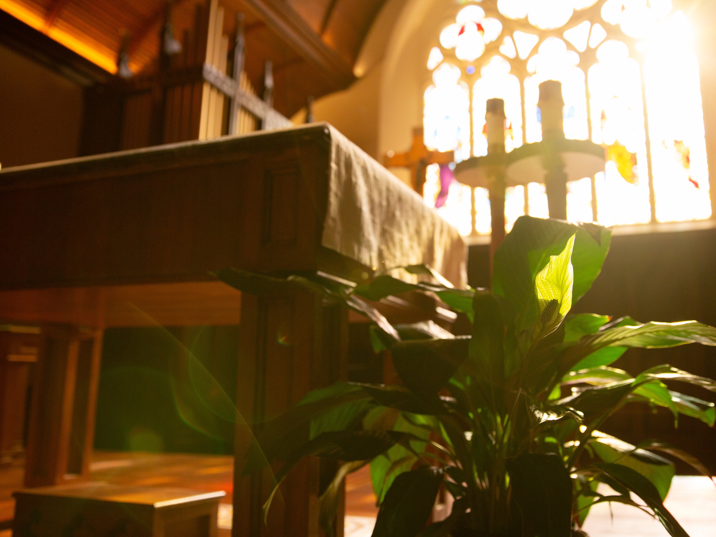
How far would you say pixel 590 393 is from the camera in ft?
3.81

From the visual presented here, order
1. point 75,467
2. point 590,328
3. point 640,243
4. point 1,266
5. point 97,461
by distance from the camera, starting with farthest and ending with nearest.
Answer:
point 640,243 → point 97,461 → point 75,467 → point 1,266 → point 590,328

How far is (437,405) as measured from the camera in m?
1.09

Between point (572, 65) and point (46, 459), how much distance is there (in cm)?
578

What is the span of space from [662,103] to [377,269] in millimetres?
5628

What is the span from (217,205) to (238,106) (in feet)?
14.2

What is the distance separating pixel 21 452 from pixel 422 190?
296 centimetres

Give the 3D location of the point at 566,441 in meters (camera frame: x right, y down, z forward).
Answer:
(0.40, 0.33, 1.28)

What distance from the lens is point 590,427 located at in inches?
47.7

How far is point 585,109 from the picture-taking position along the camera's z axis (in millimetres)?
6327

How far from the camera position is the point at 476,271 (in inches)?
206

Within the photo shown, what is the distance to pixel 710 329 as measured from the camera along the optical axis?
1103 millimetres

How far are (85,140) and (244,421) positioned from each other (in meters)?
5.12

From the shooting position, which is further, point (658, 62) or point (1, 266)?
point (658, 62)

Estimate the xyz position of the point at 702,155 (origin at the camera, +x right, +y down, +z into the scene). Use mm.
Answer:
(3155, -1035, 5903)

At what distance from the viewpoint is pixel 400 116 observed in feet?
22.9

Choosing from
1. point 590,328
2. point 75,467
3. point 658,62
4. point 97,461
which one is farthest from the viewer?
point 658,62

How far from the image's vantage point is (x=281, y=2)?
6.02 metres

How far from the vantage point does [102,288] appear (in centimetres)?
168

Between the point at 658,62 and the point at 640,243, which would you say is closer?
the point at 640,243

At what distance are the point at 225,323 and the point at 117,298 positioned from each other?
662mm

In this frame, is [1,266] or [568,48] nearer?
[1,266]

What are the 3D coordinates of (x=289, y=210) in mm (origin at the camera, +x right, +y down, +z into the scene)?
(-137, -118, 1374)
